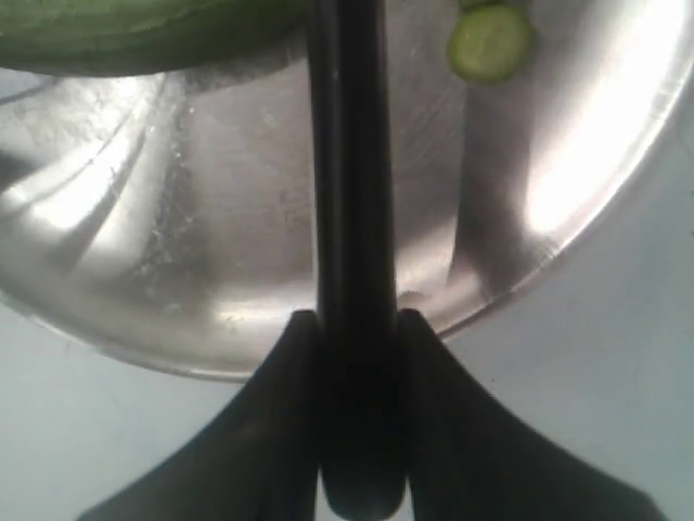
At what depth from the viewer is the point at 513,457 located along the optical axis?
68 millimetres

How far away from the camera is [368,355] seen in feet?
0.340

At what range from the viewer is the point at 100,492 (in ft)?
0.652

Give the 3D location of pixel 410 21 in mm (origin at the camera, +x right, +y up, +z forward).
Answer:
(18, 59, 147)

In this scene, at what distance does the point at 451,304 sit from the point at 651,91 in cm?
7.8

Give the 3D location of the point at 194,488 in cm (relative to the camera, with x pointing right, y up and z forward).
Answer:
(-1.8, -3.0, 6.4)

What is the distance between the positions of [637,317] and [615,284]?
11 millimetres

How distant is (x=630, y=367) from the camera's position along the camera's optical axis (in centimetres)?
15.5

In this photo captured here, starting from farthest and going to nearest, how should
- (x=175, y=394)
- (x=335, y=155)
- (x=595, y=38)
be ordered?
(x=175, y=394)
(x=595, y=38)
(x=335, y=155)

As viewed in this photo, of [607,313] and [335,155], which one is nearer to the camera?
[335,155]

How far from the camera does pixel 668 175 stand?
14.3 centimetres

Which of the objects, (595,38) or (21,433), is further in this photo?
(21,433)

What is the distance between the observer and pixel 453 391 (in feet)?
0.279

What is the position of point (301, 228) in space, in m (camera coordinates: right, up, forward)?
(-0.014, 0.003, 0.165)

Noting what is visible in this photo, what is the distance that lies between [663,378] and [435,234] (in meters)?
0.076

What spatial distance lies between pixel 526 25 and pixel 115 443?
18.8 cm

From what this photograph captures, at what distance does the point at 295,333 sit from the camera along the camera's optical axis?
0.355 ft

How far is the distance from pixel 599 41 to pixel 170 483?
14.0 cm

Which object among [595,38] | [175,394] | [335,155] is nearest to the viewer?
[335,155]

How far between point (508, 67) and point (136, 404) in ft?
0.528

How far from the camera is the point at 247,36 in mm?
151

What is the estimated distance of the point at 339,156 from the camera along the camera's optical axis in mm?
100
